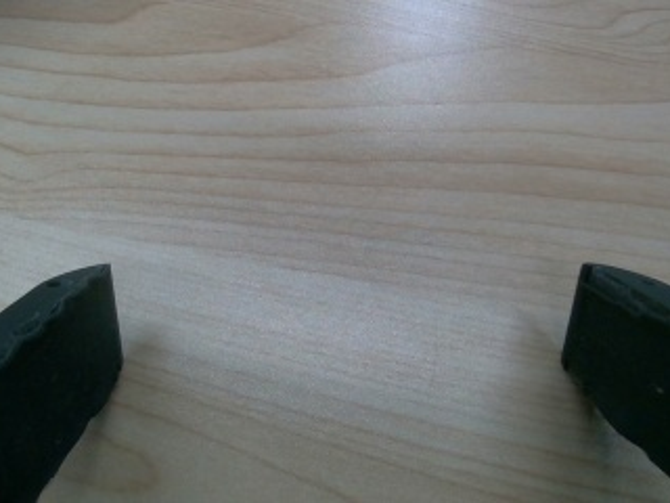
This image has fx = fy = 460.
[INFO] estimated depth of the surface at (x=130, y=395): 9.2 centimetres
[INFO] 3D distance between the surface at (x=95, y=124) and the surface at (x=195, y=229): 4.6 centimetres
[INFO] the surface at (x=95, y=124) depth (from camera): 12.2 centimetres
